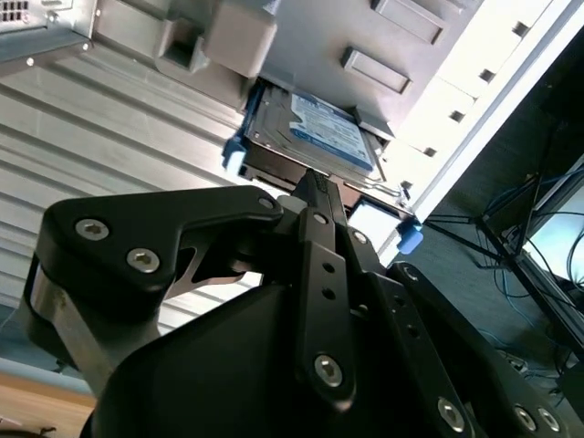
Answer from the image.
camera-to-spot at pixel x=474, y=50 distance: 29.6 cm
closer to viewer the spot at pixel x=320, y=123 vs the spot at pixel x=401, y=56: The spot at pixel x=320, y=123
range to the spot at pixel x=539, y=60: 29.8 cm
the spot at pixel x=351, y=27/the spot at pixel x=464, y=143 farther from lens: The spot at pixel x=464, y=143
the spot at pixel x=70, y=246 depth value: 6.9 cm
